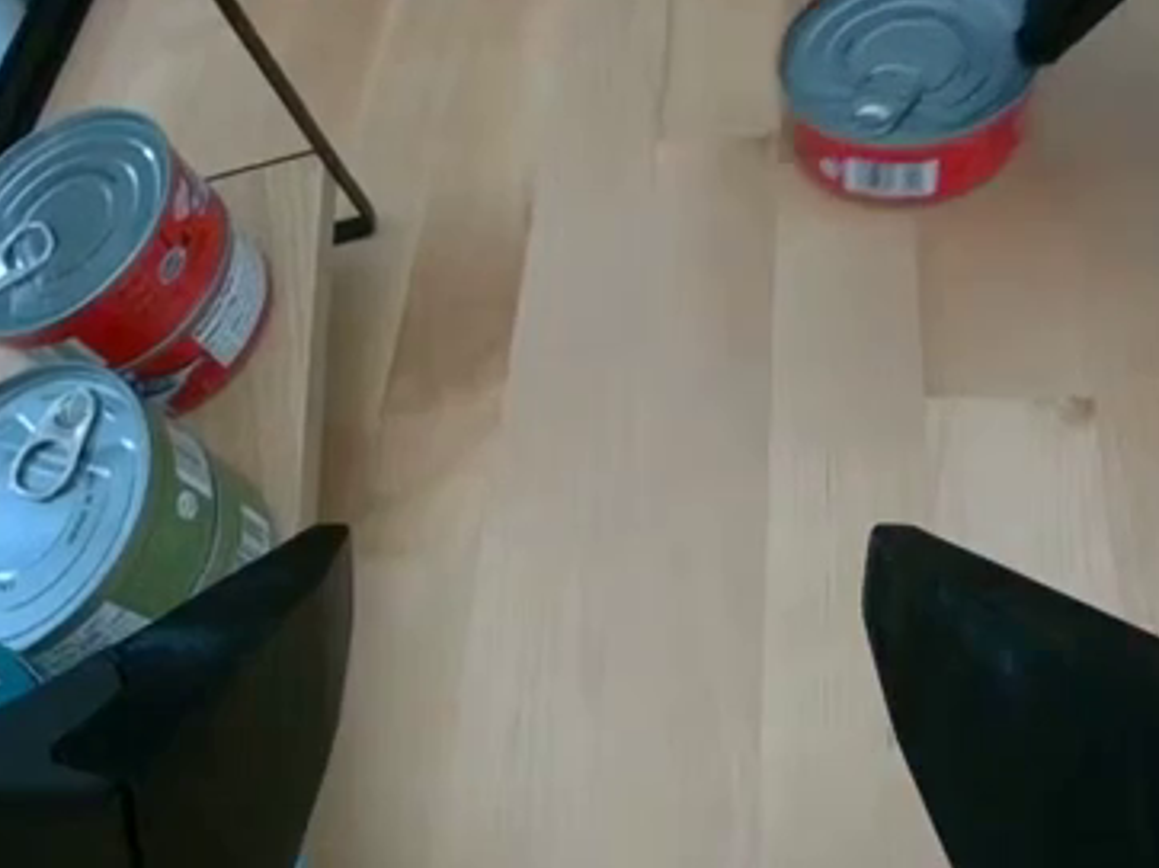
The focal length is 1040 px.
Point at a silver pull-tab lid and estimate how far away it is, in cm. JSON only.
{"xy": [59, 434], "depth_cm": 27.7}
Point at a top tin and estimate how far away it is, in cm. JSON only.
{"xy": [907, 72], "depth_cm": 34.8}
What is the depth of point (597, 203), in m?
0.397
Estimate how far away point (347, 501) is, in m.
0.365
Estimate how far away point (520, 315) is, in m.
0.382
